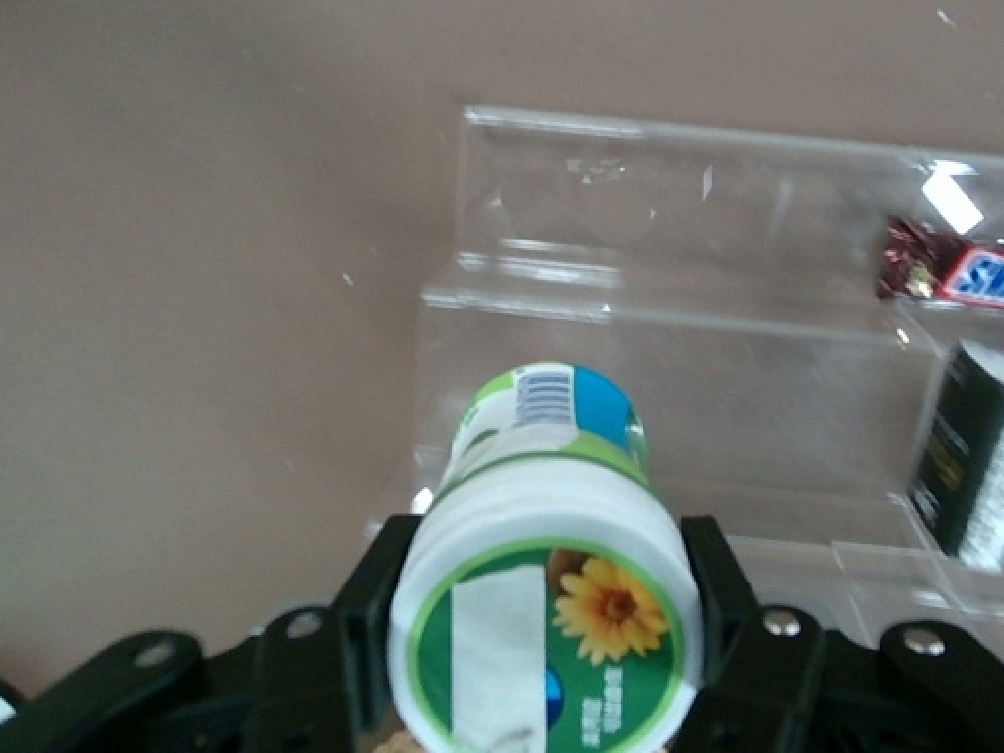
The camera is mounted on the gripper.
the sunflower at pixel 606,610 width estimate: 0.013m
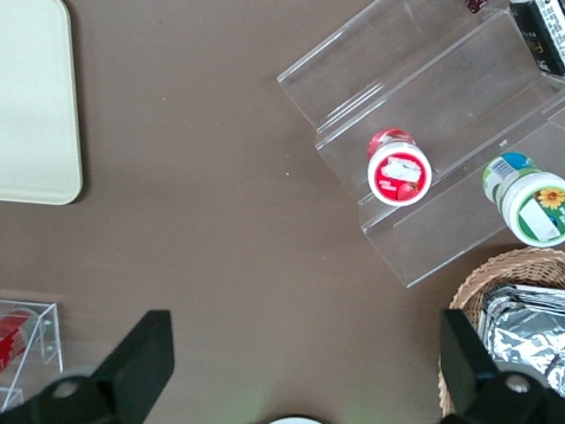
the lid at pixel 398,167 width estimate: 0.055m
